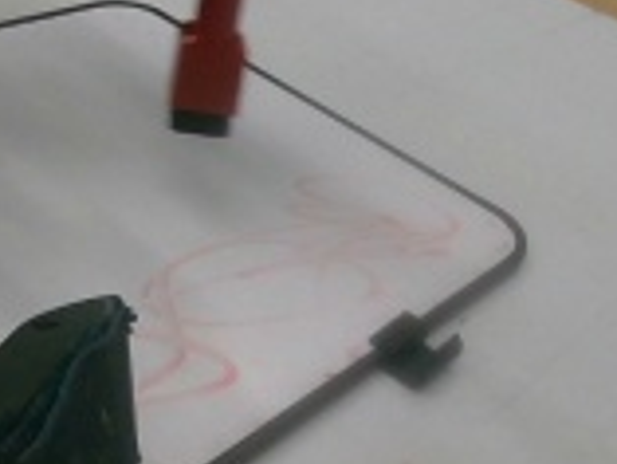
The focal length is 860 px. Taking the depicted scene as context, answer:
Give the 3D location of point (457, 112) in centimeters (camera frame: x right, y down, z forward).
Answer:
(5.9, -4.6, 33.7)

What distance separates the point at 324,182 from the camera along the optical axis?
0.278 metres

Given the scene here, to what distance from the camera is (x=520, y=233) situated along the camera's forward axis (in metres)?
0.270

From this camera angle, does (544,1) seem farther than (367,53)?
Yes

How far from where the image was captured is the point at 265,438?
0.631 ft

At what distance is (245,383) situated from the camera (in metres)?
0.204

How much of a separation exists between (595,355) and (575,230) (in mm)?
61

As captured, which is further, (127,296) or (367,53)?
(367,53)

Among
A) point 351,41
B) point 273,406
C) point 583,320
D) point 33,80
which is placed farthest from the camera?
point 351,41

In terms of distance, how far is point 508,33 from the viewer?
1.334ft

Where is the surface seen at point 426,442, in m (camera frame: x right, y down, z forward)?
(0.028, 0.051, 0.200)

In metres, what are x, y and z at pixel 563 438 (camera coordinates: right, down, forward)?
(0.064, 0.052, 0.207)

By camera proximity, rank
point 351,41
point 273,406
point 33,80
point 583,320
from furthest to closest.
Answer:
point 351,41
point 33,80
point 583,320
point 273,406

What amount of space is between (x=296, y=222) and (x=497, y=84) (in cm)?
14.4

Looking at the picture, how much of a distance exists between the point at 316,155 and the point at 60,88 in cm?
9.0

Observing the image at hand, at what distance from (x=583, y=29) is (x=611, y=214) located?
0.541 ft

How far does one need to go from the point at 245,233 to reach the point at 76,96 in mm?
89

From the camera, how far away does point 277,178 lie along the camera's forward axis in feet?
0.905

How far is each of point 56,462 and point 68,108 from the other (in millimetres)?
232

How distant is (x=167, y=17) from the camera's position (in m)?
0.361

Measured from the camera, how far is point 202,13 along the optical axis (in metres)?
0.196

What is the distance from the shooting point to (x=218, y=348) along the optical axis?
0.213 m

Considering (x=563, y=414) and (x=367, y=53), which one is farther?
(x=367, y=53)
